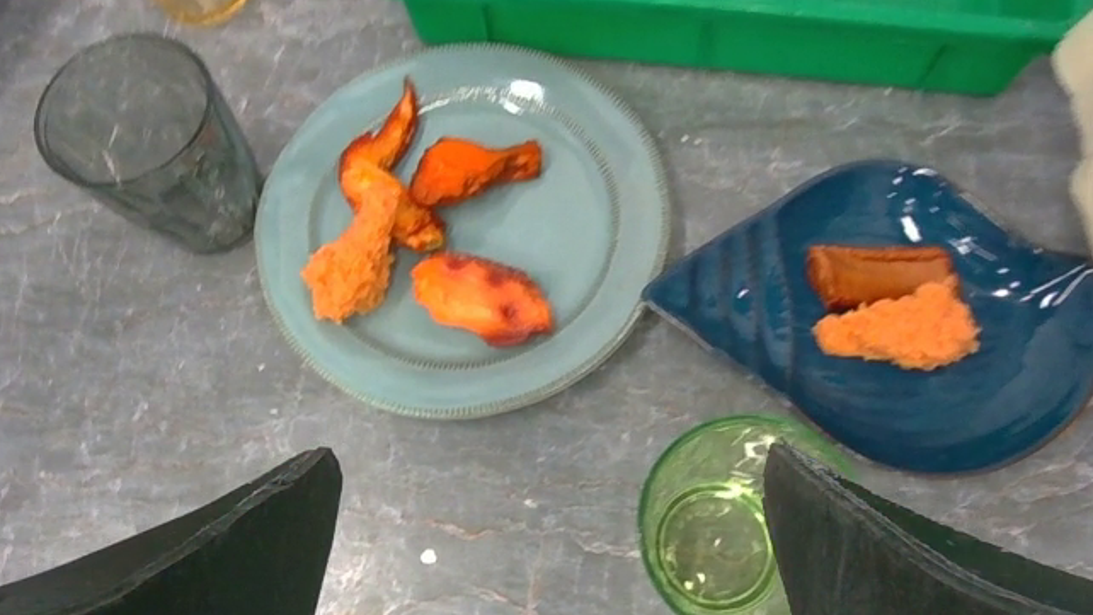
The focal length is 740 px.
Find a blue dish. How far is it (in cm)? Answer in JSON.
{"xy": [962, 418], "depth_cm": 34.4}
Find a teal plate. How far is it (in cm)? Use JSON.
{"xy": [576, 224], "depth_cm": 39.5}
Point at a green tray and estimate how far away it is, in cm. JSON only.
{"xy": [927, 28], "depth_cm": 36.1}
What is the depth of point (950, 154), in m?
0.407
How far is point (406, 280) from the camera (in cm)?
38.9
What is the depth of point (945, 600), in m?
0.081
